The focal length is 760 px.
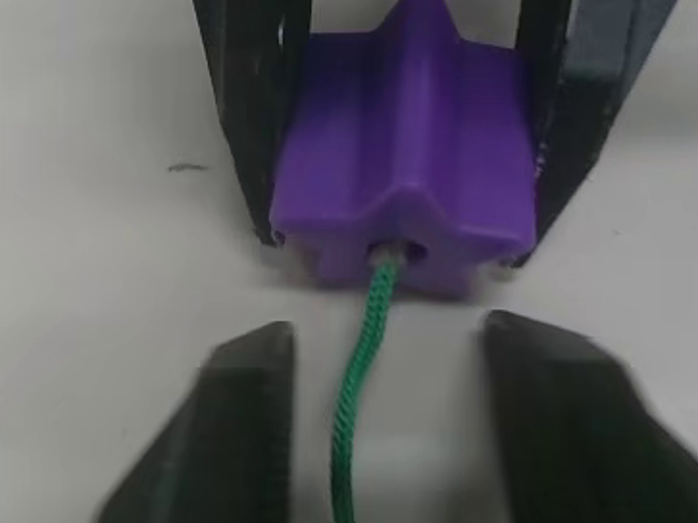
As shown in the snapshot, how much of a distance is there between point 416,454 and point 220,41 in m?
0.056

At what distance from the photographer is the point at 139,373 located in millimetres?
99

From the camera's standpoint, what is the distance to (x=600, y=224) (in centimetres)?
11.2

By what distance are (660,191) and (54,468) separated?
0.307 feet

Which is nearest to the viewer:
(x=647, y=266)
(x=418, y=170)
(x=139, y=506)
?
(x=139, y=506)

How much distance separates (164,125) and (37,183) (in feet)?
0.069

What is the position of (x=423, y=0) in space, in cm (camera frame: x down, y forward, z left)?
(-3.3, 9.7, -0.9)

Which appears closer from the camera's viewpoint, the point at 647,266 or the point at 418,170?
the point at 418,170

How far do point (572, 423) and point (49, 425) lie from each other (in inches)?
2.52

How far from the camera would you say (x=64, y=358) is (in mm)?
100

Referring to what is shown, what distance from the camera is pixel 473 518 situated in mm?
91

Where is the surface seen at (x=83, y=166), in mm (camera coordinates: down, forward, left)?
(-15, 114, 41)

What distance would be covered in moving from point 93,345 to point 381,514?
0.144ft

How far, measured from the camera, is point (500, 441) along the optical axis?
3.64 inches

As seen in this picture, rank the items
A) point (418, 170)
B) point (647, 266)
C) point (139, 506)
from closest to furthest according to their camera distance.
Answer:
point (139, 506), point (418, 170), point (647, 266)

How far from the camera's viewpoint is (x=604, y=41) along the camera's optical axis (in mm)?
89

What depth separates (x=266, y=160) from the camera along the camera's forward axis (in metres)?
0.096

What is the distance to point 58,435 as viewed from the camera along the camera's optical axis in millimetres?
94

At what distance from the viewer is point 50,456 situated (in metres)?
0.093

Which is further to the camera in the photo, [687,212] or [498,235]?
[687,212]

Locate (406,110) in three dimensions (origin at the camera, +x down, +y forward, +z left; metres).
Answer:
(-0.018, 0.090, -0.007)

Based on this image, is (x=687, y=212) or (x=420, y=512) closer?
(x=420, y=512)
